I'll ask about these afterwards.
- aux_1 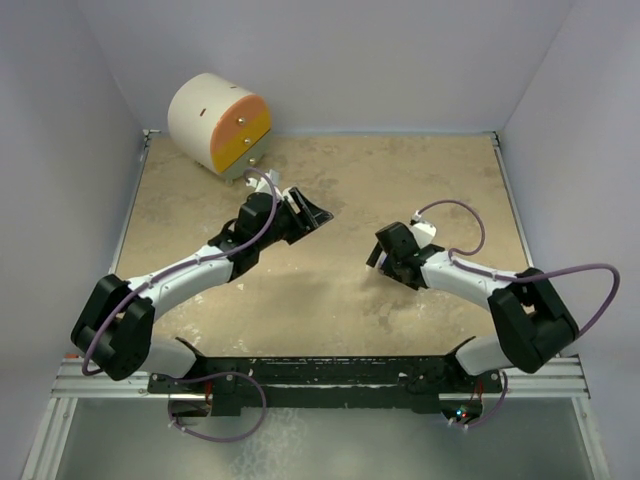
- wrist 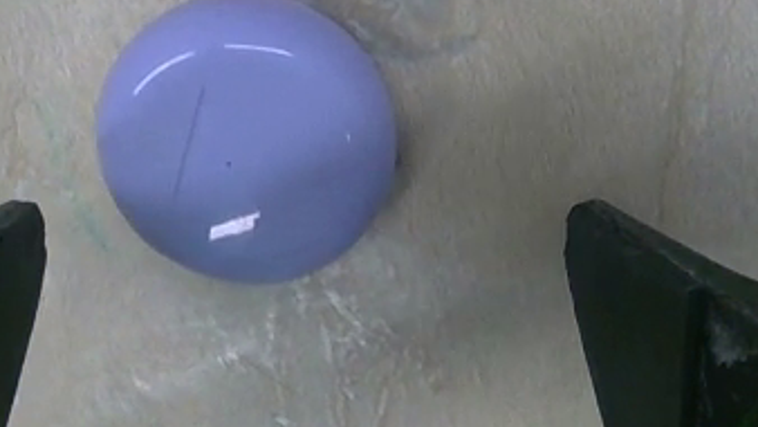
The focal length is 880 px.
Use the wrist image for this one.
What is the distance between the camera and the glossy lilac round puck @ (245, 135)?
135 millimetres
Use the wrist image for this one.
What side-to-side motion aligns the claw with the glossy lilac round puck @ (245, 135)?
left 9 millimetres
